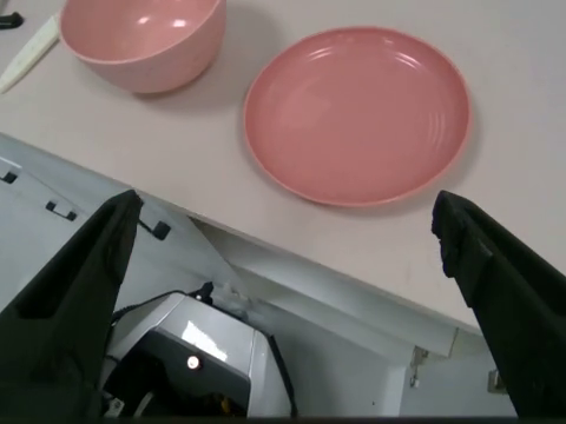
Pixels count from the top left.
farther from viewpoint the spot at (552, 158) vs the spot at (351, 351) - The spot at (351, 351)
real distance the spot at (276, 212) to the spot at (132, 205) - 194 mm
depth to the spot at (422, 276) - 269 mm
depth at the spot at (341, 164) - 310 mm
nearer to lens (the spot at (132, 205) / the spot at (369, 169)) - The spot at (132, 205)
the spot at (276, 212) range from camera - 301 mm
measured distance the spot at (351, 351) to the spot at (422, 276) - 741 mm
